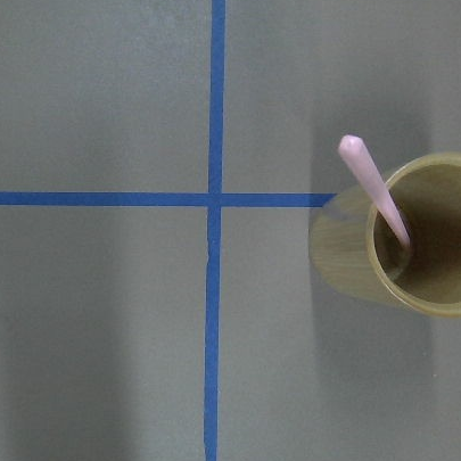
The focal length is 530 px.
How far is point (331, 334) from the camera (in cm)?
38.5
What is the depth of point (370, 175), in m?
0.211
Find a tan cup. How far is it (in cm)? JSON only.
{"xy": [460, 205], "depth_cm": 29.9}
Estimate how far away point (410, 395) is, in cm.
38.3
